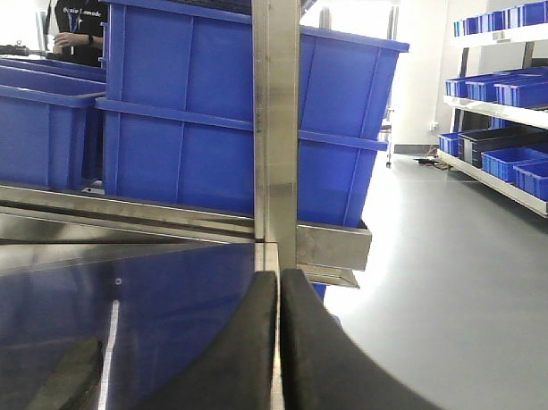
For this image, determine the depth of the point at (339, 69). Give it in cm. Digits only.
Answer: 68.7
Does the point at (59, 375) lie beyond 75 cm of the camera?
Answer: nope
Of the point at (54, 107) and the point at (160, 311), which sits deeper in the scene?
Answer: point at (54, 107)
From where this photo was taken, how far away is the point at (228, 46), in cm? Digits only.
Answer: 66.8
